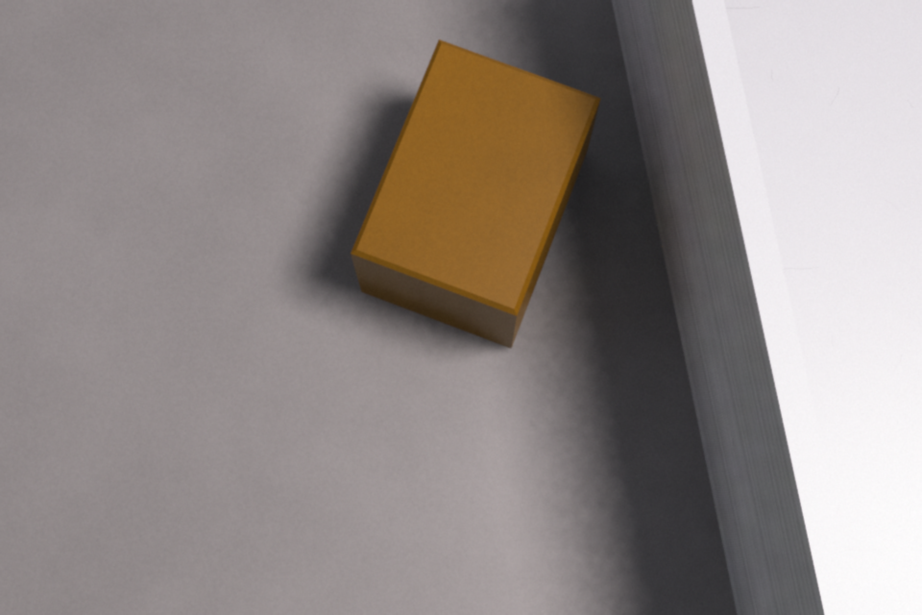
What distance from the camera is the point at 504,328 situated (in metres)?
0.301

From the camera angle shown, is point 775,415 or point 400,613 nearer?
point 775,415

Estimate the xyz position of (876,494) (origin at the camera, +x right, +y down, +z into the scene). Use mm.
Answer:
(83, 37, 310)

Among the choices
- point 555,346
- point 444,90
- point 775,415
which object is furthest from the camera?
point 555,346

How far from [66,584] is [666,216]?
14.1 centimetres

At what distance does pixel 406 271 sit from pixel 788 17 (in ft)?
0.349

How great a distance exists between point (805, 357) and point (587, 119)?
0.069 m

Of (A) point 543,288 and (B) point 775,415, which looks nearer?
(B) point 775,415

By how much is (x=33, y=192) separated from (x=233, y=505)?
0.260ft

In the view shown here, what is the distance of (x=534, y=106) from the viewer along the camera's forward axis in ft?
0.966

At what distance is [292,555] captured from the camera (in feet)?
1.020

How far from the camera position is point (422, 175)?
0.957 ft

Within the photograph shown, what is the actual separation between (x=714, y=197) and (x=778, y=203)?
0.063 metres

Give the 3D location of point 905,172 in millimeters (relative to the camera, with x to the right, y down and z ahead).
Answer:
(93, -28, 324)

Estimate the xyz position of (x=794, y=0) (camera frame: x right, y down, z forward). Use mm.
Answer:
(71, -66, 333)

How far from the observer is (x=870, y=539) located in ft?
1.012

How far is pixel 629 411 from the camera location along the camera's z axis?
12.48 inches

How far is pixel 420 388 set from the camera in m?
0.318

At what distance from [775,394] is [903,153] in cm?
10.4

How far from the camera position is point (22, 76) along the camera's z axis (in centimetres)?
33.2

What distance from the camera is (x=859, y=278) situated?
32.0 cm

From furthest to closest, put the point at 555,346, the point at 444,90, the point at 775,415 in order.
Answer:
the point at 555,346 → the point at 444,90 → the point at 775,415
